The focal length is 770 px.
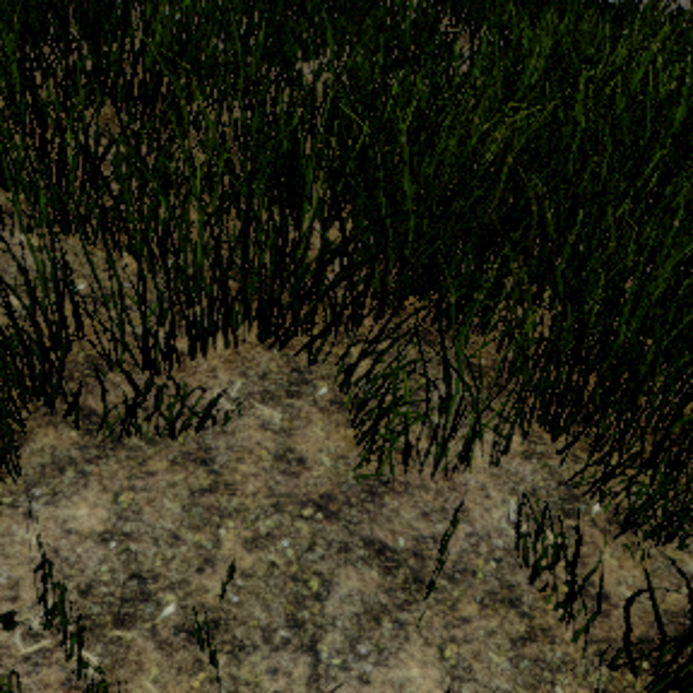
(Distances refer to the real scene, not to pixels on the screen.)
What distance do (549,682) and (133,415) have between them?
4.49 ft

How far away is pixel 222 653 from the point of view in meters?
1.87

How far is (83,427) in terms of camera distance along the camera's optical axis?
7.73ft

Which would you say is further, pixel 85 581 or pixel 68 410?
pixel 68 410

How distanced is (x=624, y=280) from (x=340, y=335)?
1.11 m

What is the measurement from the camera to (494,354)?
10.1ft

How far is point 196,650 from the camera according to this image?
1858 millimetres

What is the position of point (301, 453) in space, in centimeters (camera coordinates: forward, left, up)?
(245, 14, -35)

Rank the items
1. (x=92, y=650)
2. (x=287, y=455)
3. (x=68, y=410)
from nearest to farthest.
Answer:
(x=92, y=650) → (x=68, y=410) → (x=287, y=455)

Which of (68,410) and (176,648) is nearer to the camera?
(176,648)

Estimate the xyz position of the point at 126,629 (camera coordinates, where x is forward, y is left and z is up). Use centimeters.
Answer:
(187, 55, -71)

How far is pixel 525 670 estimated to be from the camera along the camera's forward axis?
6.53 ft

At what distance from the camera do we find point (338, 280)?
2.80m

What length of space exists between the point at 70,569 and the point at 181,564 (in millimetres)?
282

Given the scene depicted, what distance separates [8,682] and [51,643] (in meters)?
0.20

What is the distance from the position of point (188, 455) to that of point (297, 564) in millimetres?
498

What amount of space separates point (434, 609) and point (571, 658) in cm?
39

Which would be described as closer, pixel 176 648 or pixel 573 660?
pixel 176 648

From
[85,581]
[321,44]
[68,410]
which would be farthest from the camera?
[321,44]

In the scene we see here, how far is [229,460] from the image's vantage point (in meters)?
2.36

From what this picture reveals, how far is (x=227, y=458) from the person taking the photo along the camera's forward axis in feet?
7.78

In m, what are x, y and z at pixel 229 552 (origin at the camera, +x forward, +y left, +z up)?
(2.10, 0.32, -0.58)

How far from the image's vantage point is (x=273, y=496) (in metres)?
2.29
